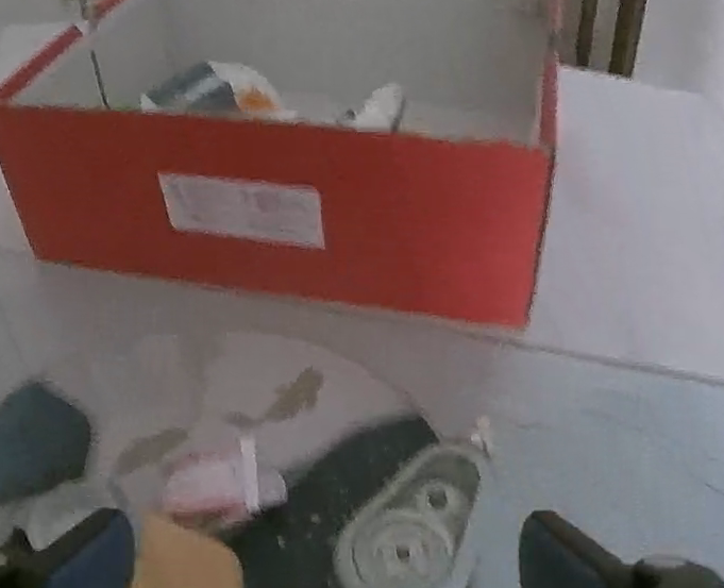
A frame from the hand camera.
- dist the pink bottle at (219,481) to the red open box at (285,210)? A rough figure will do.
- 5 inches.
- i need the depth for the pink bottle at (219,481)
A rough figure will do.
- 12 inches.
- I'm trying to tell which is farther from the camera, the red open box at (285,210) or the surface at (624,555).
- The red open box at (285,210).
